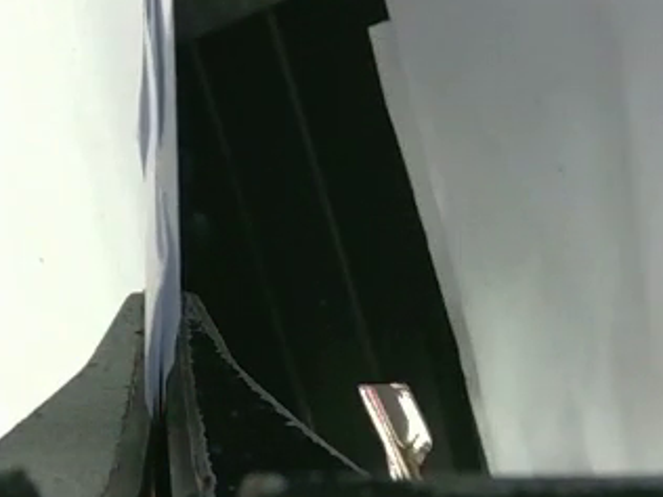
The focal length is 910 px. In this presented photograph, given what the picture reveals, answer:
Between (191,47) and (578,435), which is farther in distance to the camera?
(191,47)

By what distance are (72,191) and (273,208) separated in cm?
5.5

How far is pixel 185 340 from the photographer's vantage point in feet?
0.387

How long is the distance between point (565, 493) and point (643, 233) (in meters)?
0.119

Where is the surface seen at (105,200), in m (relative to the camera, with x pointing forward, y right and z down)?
(0.205, -0.052, -0.011)

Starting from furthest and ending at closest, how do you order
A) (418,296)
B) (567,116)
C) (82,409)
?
(418,296) → (567,116) → (82,409)

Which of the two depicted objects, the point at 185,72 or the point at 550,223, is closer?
the point at 550,223

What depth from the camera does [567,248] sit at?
0.155 meters

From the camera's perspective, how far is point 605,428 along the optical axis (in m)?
0.160

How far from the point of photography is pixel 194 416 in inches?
3.62

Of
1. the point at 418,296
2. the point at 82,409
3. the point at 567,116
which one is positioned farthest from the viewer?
the point at 418,296

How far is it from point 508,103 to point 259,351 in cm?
8.1

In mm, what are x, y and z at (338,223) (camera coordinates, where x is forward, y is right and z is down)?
(181, 1, -5)

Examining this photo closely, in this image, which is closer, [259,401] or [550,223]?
[259,401]

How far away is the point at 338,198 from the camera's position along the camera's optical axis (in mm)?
179

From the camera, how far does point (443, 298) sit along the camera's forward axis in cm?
17.1

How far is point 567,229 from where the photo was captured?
15.4cm

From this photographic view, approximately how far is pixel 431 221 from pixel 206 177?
0.178ft

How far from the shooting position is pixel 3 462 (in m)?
0.078

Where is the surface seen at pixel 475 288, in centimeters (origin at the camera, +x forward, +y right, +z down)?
(16.7, 2.4, 0.7)

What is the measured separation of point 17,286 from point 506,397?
0.446 feet

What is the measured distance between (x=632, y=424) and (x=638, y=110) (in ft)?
0.168

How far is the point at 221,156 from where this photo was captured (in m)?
0.193
